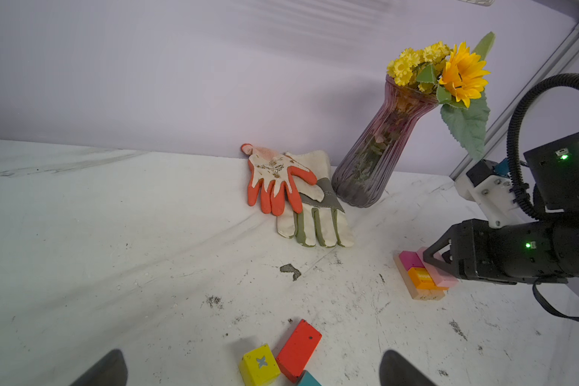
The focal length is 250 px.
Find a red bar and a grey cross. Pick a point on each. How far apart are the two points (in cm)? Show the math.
Red bar: at (299, 349), depth ≈ 28.4 cm
Grey cross: at (261, 360), depth ≈ 25.4 cm
Gap in the image plane ≈ 4.3 cm
Depth gap = 28.4 − 25.4 = 3.0 cm
Straight-line distance = √(gap in the image plane² + depth gap²) = √(4.3² + 3.0²) = 5.2 cm
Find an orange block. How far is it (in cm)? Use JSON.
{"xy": [422, 278], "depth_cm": 38.4}
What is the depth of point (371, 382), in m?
0.293
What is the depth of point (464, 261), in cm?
30.7
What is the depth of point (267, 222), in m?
0.433
